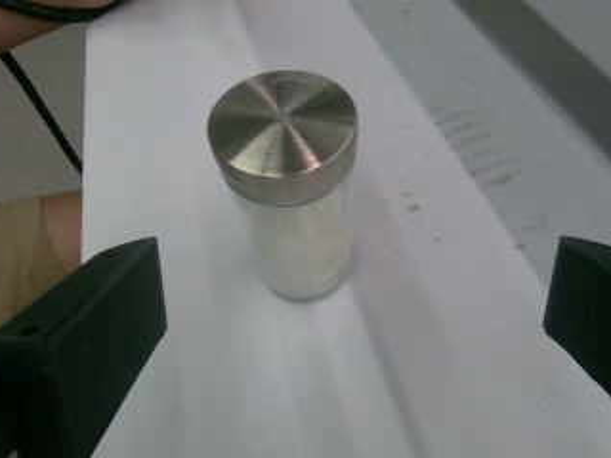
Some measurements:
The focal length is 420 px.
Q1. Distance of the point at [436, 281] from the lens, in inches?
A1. Close to 7.9 in.

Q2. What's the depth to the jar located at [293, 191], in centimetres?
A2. Depth: 14.2 cm.

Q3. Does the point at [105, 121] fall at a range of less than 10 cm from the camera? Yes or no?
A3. no

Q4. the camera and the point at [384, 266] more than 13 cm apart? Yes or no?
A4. yes

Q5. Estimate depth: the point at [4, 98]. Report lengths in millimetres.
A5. The depth is 1366 mm.

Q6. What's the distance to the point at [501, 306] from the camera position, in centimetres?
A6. That's 19.2 cm.

